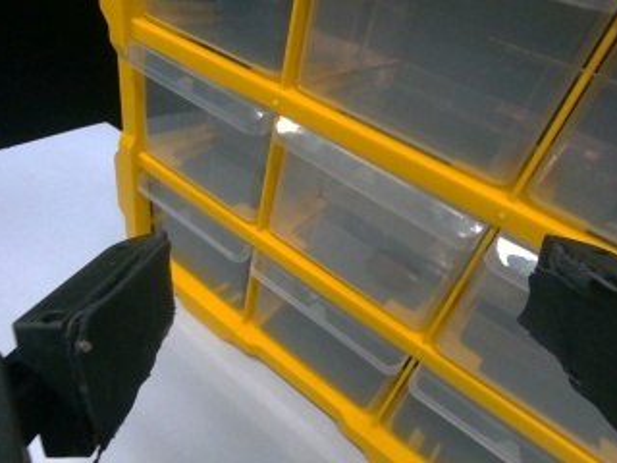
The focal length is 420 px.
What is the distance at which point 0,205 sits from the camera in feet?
1.359

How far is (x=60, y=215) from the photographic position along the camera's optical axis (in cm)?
42.0

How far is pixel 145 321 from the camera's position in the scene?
0.081 metres

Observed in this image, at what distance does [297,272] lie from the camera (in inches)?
10.29

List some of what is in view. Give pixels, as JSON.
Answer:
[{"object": "clear drawers", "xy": [363, 232]}]

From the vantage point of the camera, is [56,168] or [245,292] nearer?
[245,292]

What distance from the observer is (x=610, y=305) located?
0.240 feet

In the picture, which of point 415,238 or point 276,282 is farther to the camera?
point 276,282

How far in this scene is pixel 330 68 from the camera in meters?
0.200

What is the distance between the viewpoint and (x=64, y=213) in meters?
0.424

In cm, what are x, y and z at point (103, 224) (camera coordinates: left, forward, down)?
(20.8, 42.2, -0.7)

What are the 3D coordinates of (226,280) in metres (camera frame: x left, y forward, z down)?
(0.064, 0.326, 0.038)

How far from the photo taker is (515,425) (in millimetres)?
209

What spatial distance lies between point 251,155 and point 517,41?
0.150 m

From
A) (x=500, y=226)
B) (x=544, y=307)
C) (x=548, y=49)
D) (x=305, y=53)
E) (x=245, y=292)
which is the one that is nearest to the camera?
(x=544, y=307)

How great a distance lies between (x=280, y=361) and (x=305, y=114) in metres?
0.190

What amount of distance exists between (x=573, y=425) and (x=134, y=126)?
1.038 feet

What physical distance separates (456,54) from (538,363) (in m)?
0.142
